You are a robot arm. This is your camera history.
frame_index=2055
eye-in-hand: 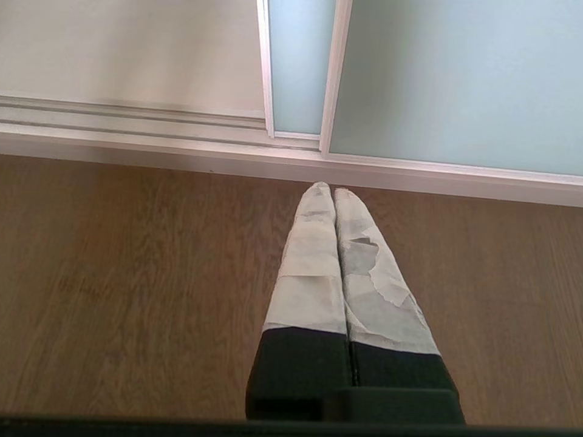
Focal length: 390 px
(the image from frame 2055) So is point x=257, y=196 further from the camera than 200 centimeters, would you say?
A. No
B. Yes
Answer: A
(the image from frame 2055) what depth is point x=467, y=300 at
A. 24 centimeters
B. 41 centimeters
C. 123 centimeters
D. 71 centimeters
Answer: D
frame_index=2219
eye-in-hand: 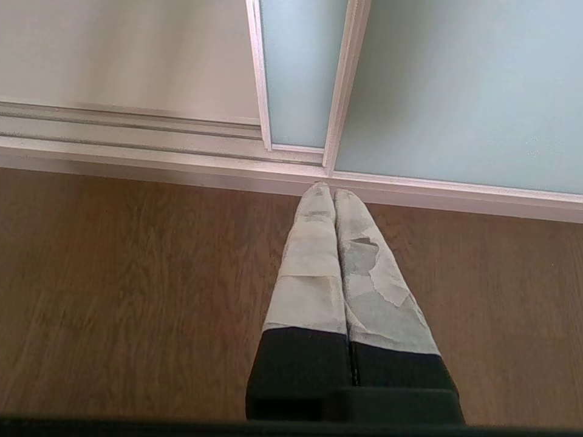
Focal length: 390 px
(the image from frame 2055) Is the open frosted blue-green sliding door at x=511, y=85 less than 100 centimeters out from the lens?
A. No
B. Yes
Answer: B
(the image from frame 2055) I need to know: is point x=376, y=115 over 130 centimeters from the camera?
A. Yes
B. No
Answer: B
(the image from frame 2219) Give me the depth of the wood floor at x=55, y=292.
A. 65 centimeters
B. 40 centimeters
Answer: A
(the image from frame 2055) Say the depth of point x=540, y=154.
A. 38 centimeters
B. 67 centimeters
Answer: B
